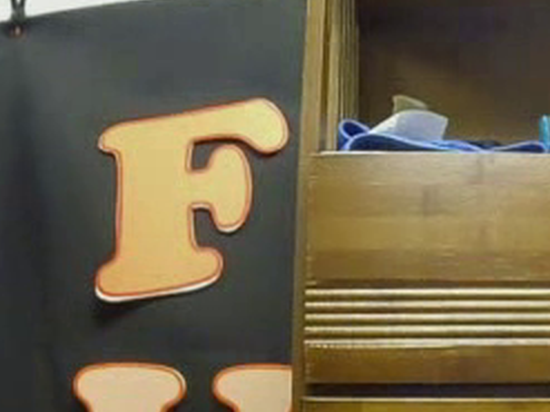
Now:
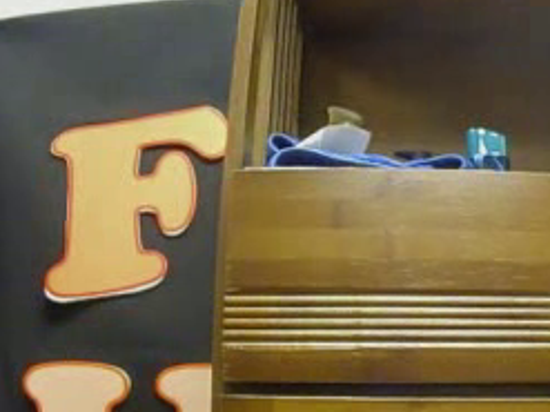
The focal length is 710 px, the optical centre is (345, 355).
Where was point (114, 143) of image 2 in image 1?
[165, 138]
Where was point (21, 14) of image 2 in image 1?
[63, 8]
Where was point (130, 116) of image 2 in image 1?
[180, 111]
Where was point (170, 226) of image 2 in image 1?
[225, 221]
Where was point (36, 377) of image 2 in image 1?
[87, 379]
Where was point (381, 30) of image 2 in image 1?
[441, 18]
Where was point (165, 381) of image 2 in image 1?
[224, 383]
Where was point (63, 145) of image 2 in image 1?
[111, 141]
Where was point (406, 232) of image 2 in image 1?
[499, 220]
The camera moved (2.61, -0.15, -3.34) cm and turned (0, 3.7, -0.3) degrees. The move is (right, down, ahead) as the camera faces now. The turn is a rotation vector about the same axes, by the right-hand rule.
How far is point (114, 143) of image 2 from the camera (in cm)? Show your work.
In image 1: (165, 138)
Lens distortion: too large to triangulate
Depth: about 99.8 cm
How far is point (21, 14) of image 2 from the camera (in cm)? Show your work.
In image 1: (63, 8)
Lens distortion: too large to triangulate
Depth: about 109.5 cm
